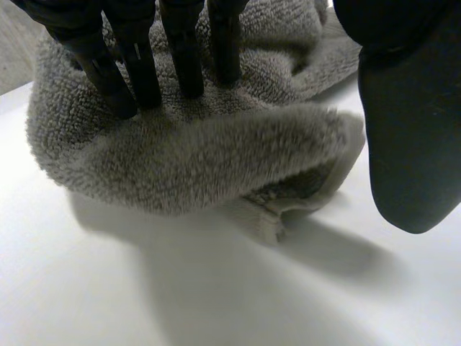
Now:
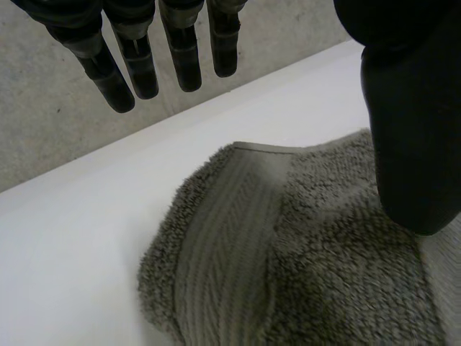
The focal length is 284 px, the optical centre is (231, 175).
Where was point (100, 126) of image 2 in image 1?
out of view
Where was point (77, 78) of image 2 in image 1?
out of view
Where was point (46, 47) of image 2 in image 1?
out of view
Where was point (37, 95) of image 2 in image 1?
out of view
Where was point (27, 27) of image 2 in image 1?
out of view
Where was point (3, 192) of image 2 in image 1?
out of view
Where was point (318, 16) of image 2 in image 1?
out of view
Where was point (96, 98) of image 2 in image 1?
out of view
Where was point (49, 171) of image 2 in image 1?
out of view
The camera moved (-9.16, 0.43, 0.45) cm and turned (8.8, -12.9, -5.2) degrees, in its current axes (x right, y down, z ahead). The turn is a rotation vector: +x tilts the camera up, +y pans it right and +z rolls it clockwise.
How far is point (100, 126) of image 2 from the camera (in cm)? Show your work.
Match in image 1: out of view, so can't triangulate
Estimated depth: about 59.5 cm
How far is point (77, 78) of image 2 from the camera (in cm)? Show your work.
Match in image 1: out of view, so can't triangulate
Estimated depth: about 55.0 cm
